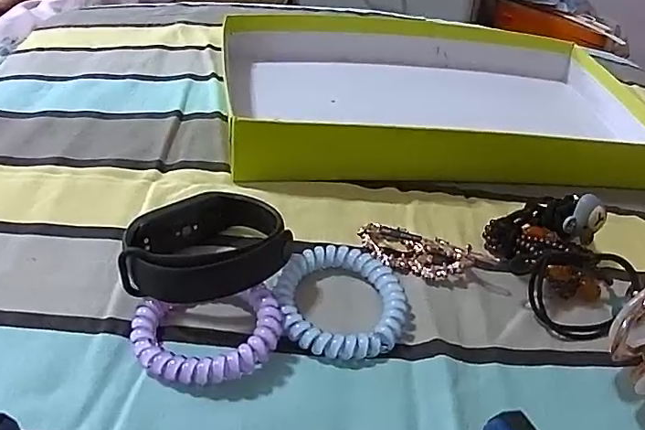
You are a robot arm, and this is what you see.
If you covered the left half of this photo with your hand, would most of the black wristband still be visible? No.
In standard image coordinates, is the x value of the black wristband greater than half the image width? No.
